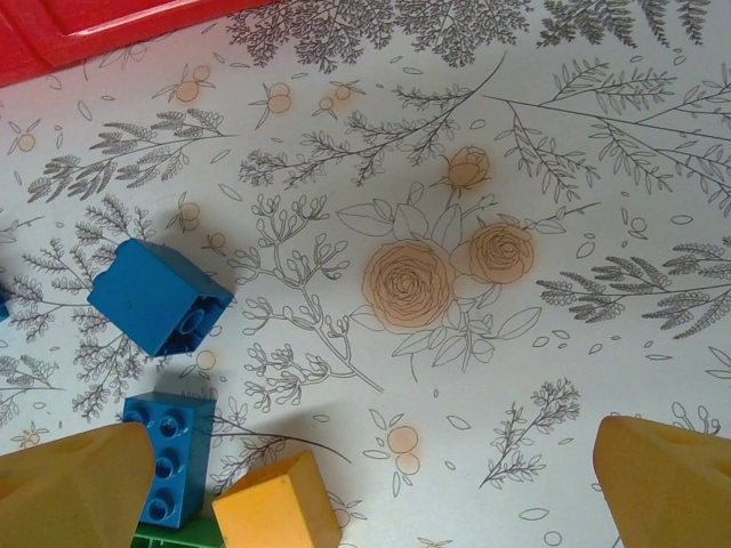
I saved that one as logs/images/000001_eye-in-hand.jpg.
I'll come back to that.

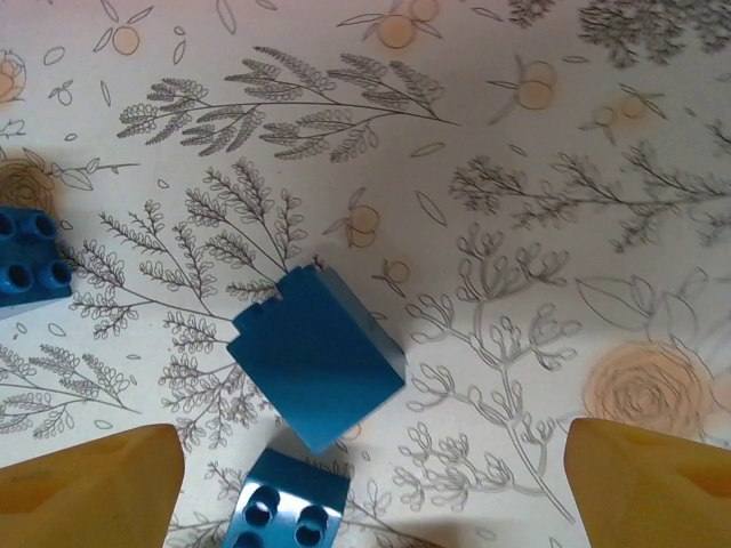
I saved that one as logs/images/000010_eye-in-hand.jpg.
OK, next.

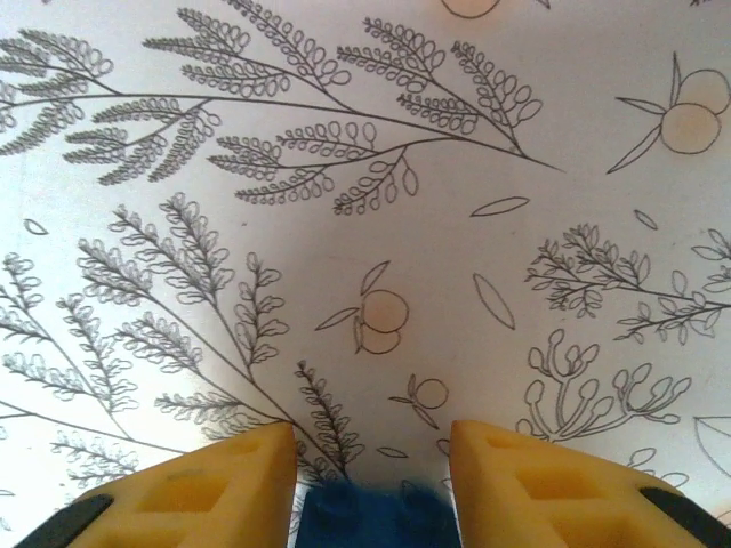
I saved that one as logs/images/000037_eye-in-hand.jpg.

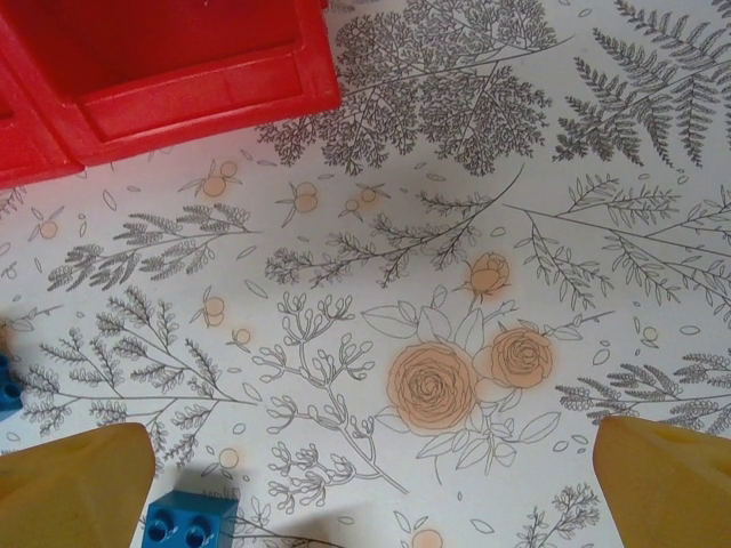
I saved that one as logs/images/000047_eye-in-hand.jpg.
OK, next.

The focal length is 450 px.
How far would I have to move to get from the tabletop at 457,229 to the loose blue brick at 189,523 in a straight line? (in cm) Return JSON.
{"answer_cm": 16.9}
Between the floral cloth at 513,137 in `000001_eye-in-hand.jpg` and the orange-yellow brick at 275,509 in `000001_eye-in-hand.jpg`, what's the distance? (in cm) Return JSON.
{"answer_cm": 17.7}
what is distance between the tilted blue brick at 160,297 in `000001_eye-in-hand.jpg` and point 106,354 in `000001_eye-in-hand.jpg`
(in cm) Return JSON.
{"answer_cm": 6.2}
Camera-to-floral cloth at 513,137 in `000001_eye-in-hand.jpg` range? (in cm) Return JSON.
{"answer_cm": 19.3}
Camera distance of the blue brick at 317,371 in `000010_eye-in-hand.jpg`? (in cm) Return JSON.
{"answer_cm": 11.7}
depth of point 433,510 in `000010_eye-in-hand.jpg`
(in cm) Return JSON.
{"answer_cm": 15.0}
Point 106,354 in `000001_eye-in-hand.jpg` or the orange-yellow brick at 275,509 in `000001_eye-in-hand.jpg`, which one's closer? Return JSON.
{"answer": "orange-yellow brick at 275,509 in `000001_eye-in-hand.jpg`"}
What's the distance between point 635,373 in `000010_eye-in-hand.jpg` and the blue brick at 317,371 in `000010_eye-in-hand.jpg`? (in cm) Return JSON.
{"answer_cm": 10.3}
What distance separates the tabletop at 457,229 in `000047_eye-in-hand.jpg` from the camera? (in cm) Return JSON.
{"answer_cm": 20.8}
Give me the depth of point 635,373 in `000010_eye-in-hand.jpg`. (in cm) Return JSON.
{"answer_cm": 14.2}
